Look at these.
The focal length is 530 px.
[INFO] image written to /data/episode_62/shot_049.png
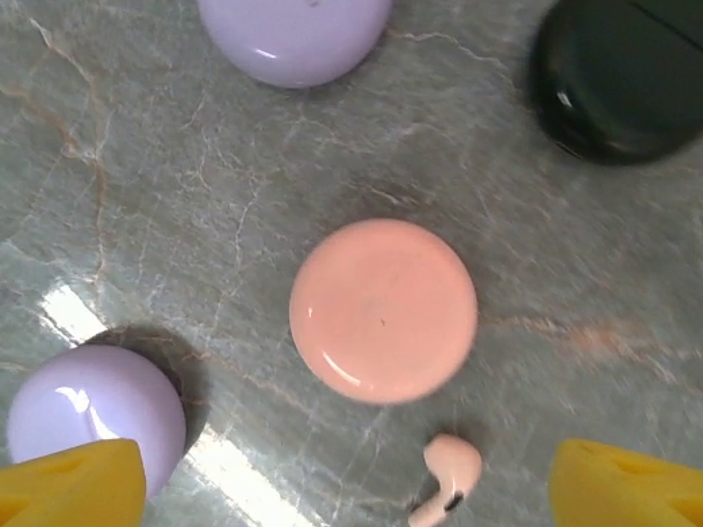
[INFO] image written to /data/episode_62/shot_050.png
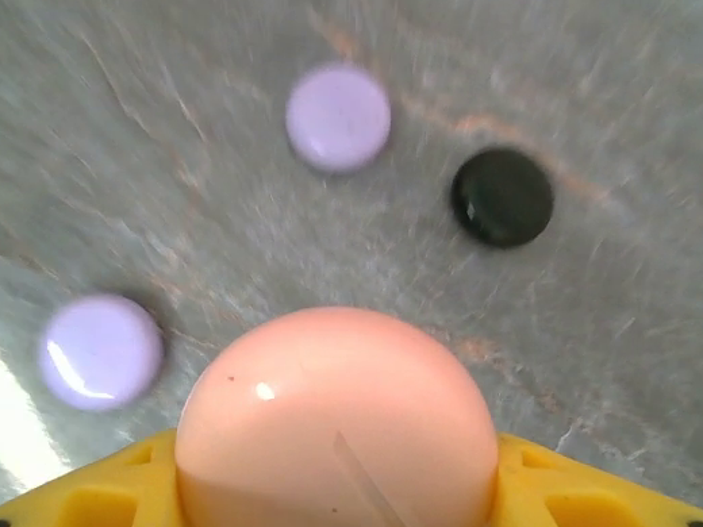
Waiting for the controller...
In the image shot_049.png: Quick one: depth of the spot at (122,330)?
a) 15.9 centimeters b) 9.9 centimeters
a
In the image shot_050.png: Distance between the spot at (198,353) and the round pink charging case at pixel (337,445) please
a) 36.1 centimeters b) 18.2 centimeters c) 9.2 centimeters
b
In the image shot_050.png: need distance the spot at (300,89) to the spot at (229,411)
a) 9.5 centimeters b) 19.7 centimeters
b
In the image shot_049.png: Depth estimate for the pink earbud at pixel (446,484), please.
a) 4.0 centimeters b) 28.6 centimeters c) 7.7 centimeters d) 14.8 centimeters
d
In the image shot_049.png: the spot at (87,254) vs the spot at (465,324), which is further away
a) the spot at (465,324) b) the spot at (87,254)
b
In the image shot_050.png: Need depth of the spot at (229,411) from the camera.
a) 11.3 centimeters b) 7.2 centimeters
b
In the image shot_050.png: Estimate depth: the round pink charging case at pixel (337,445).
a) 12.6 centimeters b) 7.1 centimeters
b
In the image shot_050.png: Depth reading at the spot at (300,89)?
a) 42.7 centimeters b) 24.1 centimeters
b
